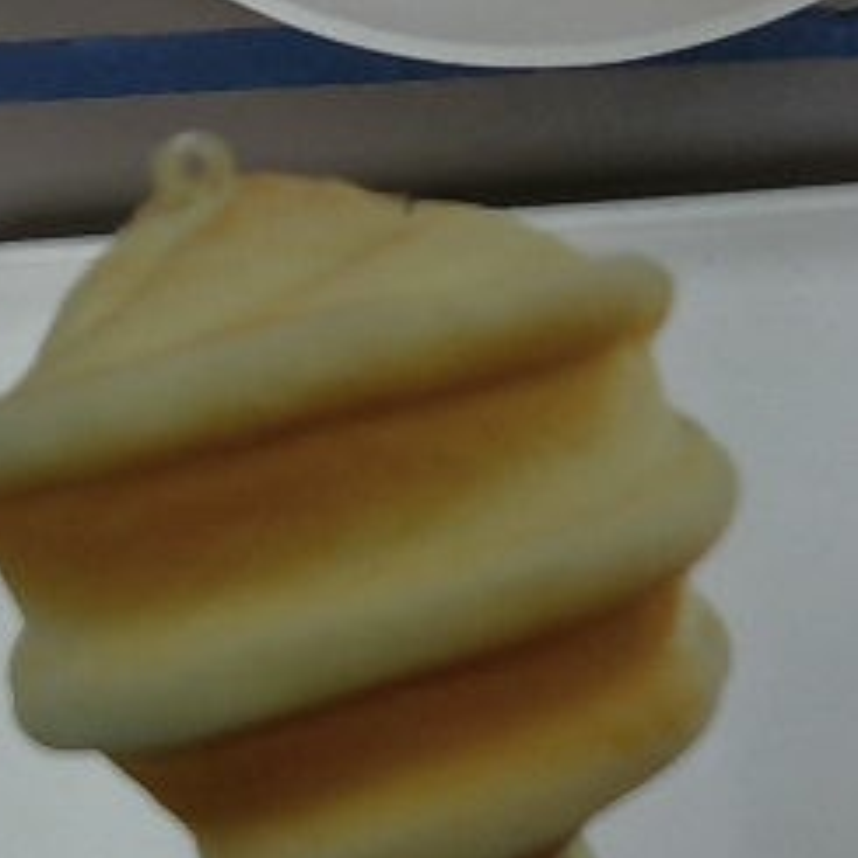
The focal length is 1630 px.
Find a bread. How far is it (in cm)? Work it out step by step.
Location: (344, 509)
Opposite edges: (70, 294), (650, 774)
Apparent span = √((650 − 70)² + (774 − 294)²) = 753 px
Physical span ≈ 5.7 cm
Distance = focal length × physical span ÷ apparent span = 1630 × 5.7 ÷ 753 = 12.3 cm
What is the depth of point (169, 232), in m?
0.126
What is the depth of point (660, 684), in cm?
11.8
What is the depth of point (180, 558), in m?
0.114
